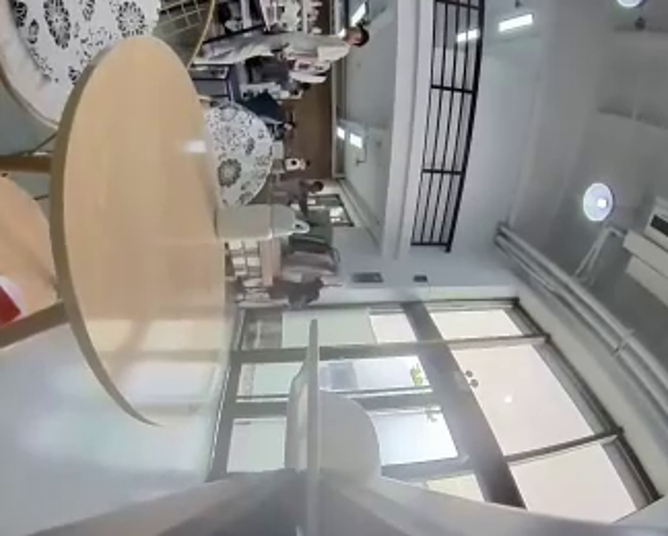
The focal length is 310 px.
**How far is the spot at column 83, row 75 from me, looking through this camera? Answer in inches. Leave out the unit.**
8.3

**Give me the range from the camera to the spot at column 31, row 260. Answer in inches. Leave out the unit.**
20.7

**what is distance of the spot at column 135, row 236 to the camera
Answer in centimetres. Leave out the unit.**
30.4

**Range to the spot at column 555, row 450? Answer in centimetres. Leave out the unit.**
245.7

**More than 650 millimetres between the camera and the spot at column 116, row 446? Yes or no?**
Yes

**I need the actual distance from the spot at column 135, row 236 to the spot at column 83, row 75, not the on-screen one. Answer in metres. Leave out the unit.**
0.169

